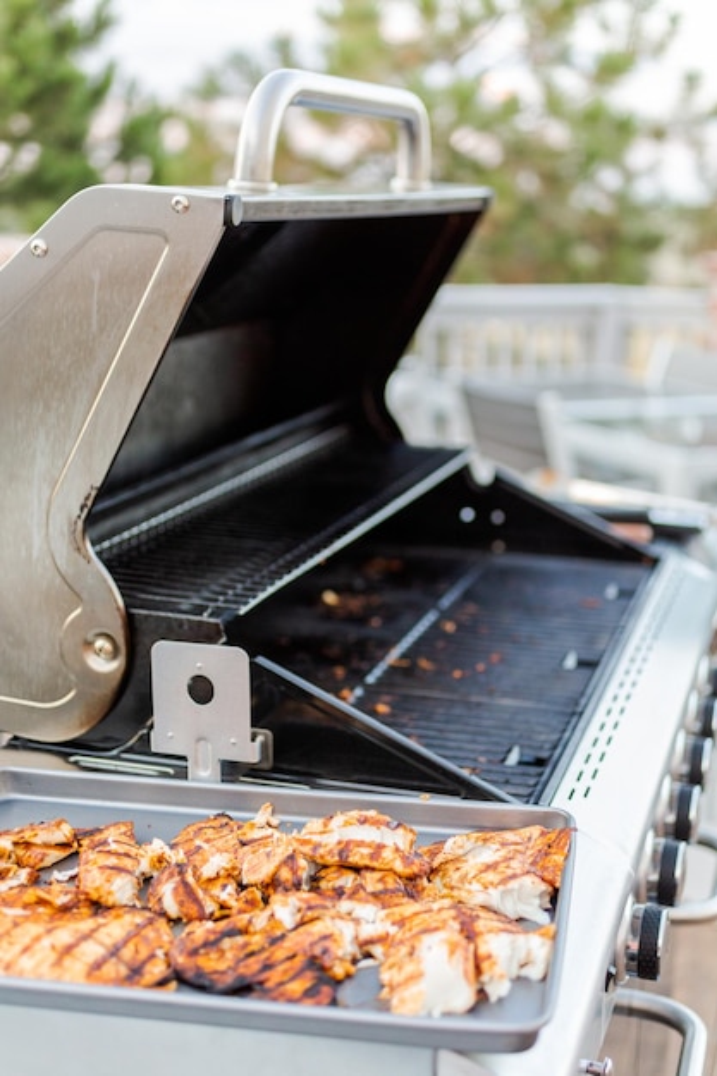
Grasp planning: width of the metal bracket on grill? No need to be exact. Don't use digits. Nine centimetres
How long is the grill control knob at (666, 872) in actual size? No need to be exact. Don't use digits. Six centimetres
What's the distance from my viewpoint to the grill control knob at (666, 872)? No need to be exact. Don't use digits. One hundred seventy-four centimetres
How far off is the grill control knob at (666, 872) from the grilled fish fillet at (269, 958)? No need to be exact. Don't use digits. Forty-seven centimetres
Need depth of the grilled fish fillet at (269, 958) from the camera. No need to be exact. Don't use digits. One hundred forty-one centimetres
